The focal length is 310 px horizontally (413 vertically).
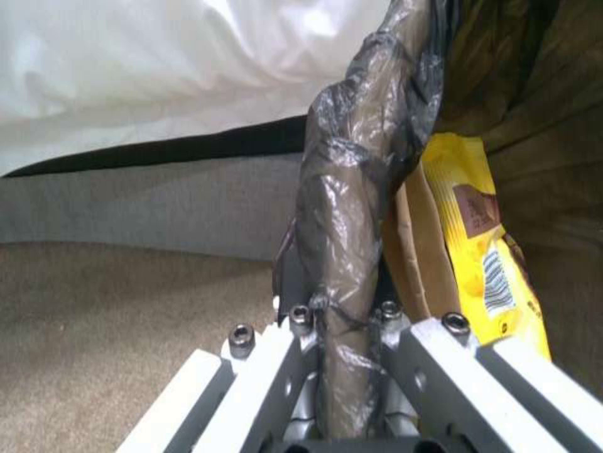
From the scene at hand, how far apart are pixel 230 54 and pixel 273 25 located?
0.134 ft

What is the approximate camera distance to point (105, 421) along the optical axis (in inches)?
15.19

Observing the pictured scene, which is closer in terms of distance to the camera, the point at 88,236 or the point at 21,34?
the point at 21,34

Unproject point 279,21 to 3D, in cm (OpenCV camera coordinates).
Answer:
(-1.7, -12.8, 25.8)

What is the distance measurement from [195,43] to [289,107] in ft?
0.402

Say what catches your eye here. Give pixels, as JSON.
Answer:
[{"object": "brown paper bag", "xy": [424, 251]}, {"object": "yellow snack wrapper", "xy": [487, 251]}]

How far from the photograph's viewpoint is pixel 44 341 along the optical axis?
411 millimetres

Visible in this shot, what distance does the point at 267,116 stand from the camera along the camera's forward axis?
1.137 feet

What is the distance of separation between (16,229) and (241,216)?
1.128 feet

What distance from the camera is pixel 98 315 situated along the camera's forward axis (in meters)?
0.451

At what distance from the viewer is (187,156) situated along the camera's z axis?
0.394 meters

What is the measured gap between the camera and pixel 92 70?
0.243m

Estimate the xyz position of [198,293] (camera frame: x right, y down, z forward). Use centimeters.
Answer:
(-16.6, 8.3, 50.5)

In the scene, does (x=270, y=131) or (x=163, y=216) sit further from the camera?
(x=163, y=216)

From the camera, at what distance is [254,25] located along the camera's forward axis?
0.253 m

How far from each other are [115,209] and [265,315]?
263 mm

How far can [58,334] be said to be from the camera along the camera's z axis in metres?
0.421
